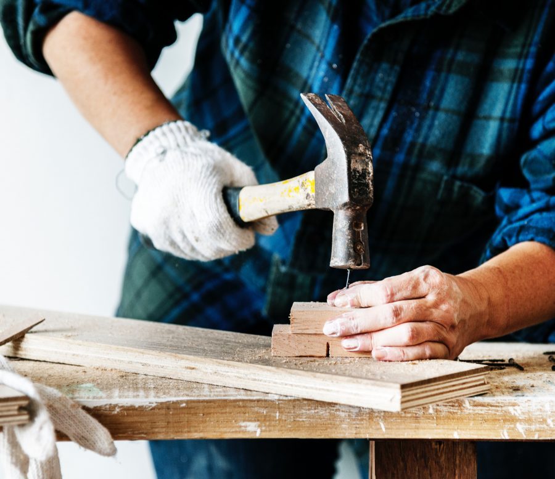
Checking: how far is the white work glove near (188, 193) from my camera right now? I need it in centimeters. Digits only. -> 83.6
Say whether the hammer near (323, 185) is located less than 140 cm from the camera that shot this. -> yes
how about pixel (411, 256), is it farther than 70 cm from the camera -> yes
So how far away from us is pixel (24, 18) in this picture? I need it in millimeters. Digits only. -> 937
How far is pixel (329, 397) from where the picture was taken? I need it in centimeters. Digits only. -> 64.8
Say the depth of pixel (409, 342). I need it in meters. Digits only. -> 0.691
